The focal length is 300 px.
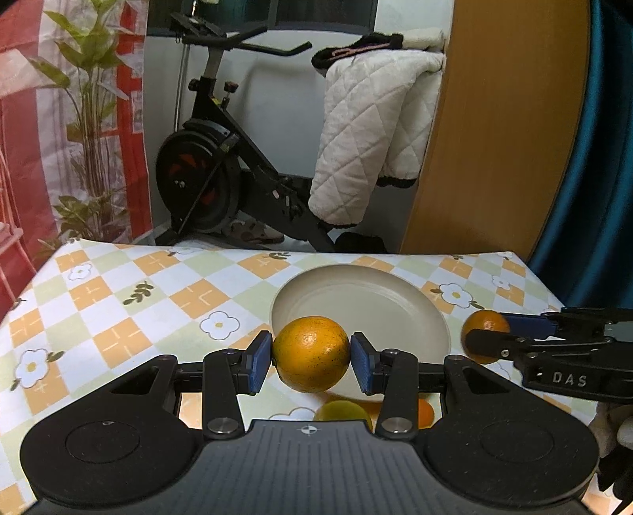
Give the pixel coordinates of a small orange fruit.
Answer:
(424, 412)

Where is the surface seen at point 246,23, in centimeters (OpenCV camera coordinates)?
(-31.2, -120.7, 106.8)

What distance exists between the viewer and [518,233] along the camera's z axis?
53.9 cm

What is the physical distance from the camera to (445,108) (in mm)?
472

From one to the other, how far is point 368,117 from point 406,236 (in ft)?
0.98

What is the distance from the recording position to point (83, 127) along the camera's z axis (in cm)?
58.1

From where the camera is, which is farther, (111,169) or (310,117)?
(310,117)

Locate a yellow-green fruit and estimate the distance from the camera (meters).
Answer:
[342, 412], 0.198 meters

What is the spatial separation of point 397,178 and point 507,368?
0.59 m

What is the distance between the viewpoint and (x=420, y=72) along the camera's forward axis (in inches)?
23.46

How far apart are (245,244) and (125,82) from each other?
0.86 m

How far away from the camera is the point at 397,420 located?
2.42 inches

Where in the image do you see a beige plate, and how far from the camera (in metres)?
[380, 302], 0.357 metres

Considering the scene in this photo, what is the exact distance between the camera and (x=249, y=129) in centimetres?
124.8

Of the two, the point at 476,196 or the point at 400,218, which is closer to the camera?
the point at 476,196

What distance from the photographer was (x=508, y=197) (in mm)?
511

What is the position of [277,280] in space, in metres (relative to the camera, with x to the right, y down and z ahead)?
(-0.042, 0.016, 0.384)

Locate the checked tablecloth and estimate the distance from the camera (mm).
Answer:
[118,317], 291 mm

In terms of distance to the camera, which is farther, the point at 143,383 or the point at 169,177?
the point at 169,177

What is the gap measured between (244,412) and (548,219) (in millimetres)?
682

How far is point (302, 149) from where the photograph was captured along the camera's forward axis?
122.3 centimetres
